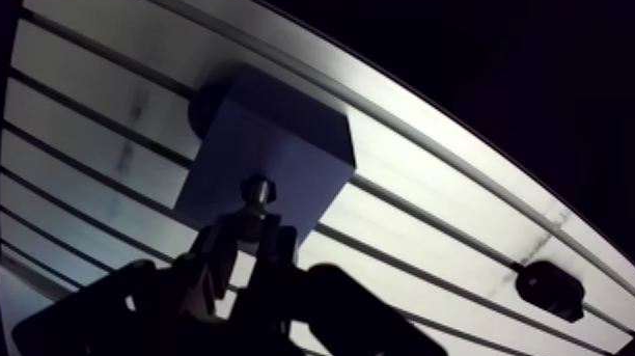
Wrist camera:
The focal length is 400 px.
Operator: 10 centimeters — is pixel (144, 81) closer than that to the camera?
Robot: No
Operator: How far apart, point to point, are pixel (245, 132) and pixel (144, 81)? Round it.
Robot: Approx. 11 centimeters
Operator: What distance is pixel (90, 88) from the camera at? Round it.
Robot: Approx. 25 centimeters
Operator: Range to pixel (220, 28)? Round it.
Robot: Approx. 24 centimeters
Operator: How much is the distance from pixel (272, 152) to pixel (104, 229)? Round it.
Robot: Approx. 21 centimeters
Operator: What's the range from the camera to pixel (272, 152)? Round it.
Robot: Approx. 20 centimeters
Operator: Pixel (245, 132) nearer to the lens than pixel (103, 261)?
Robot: Yes
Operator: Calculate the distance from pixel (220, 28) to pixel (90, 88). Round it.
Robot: Approx. 11 centimeters
